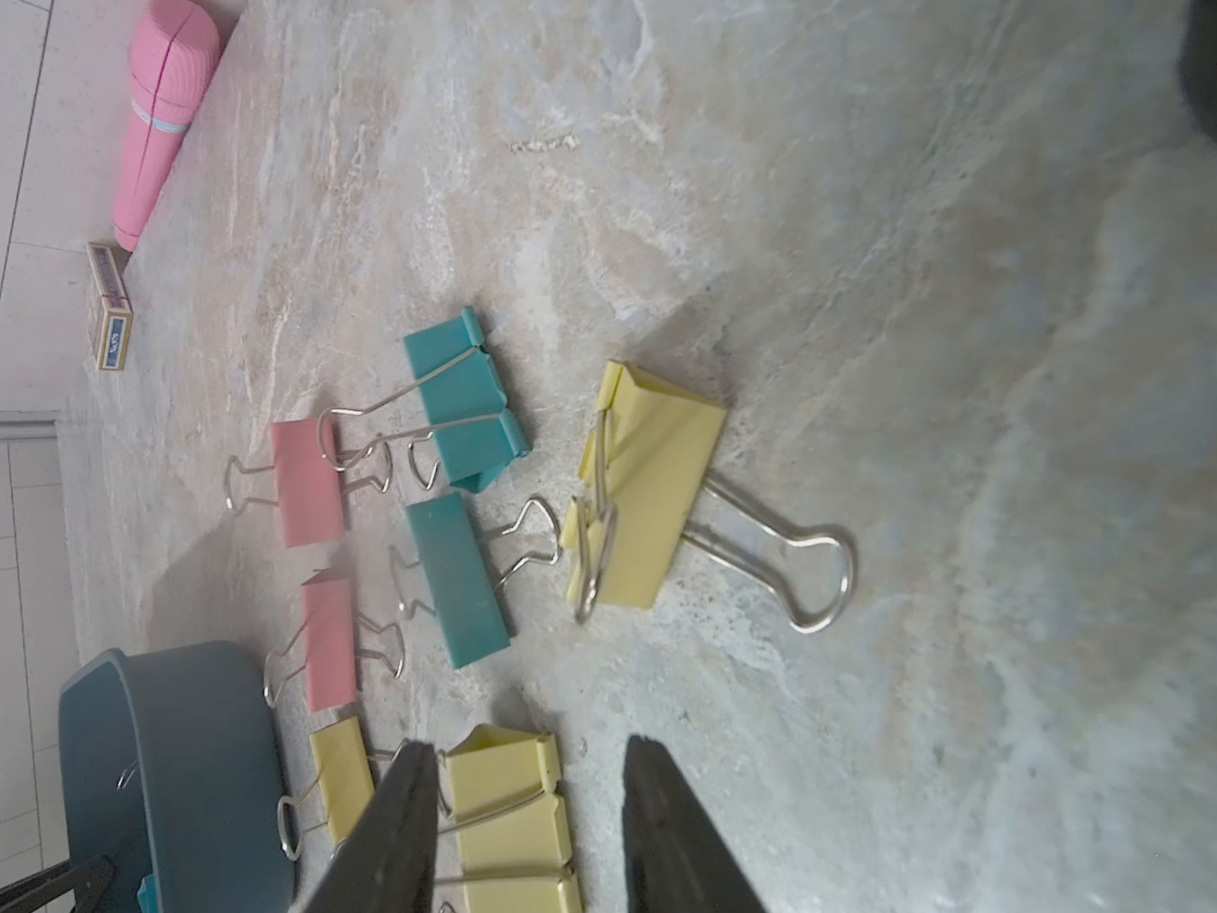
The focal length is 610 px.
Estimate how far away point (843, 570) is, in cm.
12.7
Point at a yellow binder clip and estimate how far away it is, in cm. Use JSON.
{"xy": [654, 431], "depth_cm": 13.5}
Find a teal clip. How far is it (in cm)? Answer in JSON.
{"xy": [461, 394], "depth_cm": 19.2}
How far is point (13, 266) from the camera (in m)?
0.538
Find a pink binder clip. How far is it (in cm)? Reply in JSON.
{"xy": [311, 491], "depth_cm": 26.2}
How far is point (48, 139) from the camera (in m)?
0.424
